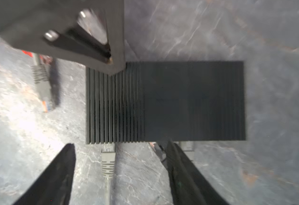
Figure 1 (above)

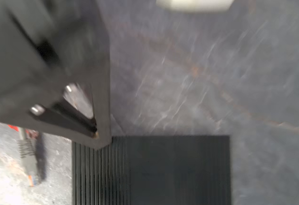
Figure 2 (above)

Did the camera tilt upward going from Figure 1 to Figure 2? Yes
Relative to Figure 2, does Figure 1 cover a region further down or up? Down
